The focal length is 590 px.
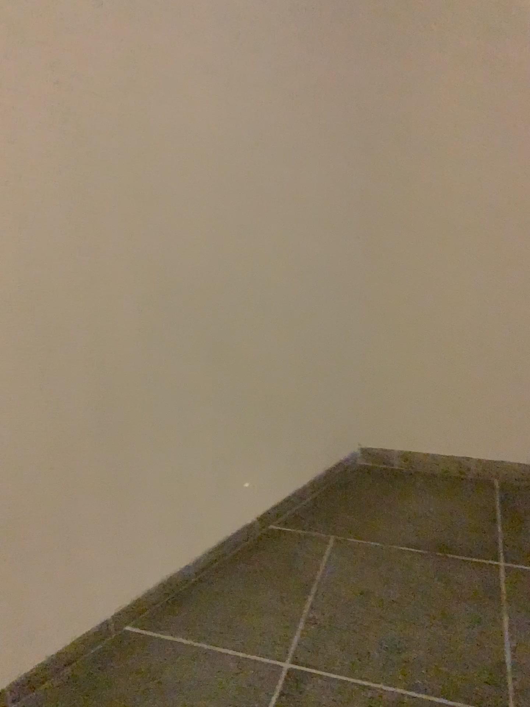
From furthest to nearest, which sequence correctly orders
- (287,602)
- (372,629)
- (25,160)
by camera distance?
1. (287,602)
2. (372,629)
3. (25,160)

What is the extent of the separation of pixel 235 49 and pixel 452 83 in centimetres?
84

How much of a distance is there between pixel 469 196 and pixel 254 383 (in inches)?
41.3

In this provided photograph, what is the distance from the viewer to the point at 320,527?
2104mm

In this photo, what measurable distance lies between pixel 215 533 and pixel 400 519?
2.23 feet

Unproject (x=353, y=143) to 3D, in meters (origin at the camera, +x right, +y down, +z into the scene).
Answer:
(0.33, -0.75, 2.18)

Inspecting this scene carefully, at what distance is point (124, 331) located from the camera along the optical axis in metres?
1.54

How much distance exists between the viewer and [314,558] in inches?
76.4

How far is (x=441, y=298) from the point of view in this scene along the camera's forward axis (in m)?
2.29

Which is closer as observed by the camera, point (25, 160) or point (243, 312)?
point (25, 160)

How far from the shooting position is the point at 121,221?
1478 millimetres

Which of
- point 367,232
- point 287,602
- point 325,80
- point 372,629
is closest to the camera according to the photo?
point 372,629

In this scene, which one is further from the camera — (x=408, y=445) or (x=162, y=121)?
(x=408, y=445)

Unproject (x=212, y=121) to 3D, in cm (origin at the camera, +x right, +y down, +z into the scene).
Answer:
(-15, -63, 166)

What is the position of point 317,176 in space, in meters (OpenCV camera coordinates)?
(0.19, -0.60, 2.08)

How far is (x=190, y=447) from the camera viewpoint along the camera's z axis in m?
1.81

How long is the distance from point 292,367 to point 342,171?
0.76 m

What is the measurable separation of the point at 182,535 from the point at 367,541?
64 centimetres

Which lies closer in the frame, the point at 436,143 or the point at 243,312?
the point at 243,312

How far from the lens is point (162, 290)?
5.32 feet

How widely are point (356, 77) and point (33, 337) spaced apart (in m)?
1.49

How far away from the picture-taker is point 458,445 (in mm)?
2453

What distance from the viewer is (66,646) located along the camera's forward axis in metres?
1.58
